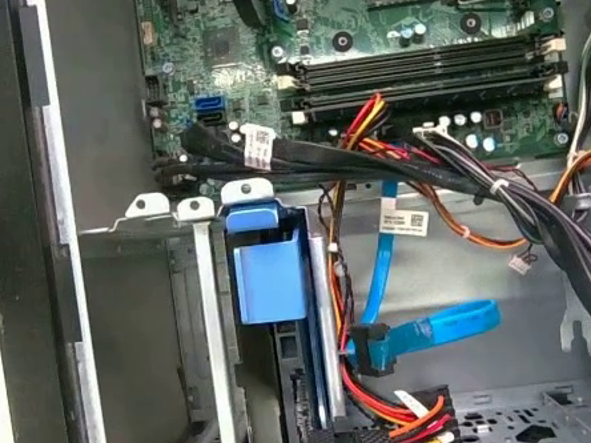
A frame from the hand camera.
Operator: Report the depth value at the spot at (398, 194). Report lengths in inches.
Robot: Maybe 10.8 in.
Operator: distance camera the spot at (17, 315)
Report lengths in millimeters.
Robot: It's 165 mm away.
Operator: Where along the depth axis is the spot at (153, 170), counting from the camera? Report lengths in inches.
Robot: 12.1 in, roughly.
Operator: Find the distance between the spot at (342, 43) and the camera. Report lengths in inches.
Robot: It's 12.4 in away.
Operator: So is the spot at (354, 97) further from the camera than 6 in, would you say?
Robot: Yes.
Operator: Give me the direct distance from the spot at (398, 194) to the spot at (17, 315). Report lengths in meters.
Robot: Estimated: 0.182 m.
